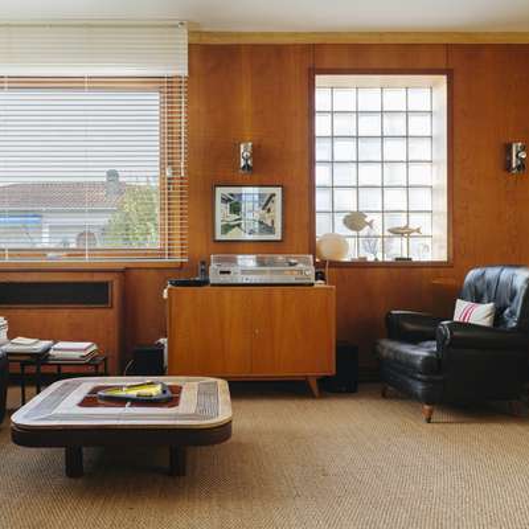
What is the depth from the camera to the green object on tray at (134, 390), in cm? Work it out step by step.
Edge pixels: (97, 392), (172, 392)
Actual size across the view: about 33.6 cm
Apparent size = 172 - 97 = 75 px
Focal length: about 520 px
Depth = focal length * actual size / apparent size = 520 * 33.6 / 75 = 233.0 cm
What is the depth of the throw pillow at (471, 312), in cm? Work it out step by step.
Edge pixels: (454, 309), (494, 315)
Actual size across the view: about 26.2 cm
Apparent size = sqrt((494 - 454)^2 + (315 - 309)^2) = 40 px
Depth = focal length * actual size / apparent size = 520 * 26.2 / 40 = 340.6 cm
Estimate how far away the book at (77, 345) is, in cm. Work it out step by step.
Edge pixels: (52, 345), (96, 346)
Actual size across the view: about 27.9 cm
Apparent size = sqrt((96 - 52)^2 + (346 - 345)^2) = 44 px
Depth = focal length * actual size / apparent size = 520 * 27.9 / 44 = 329.7 cm
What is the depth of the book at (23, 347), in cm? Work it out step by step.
Edge pixels: (1, 347), (51, 347)
Actual size across the view: about 29.9 cm
Apparent size = 51 - 1 = 50 px
Depth = focal length * actual size / apparent size = 520 * 29.9 / 50 = 311.0 cm
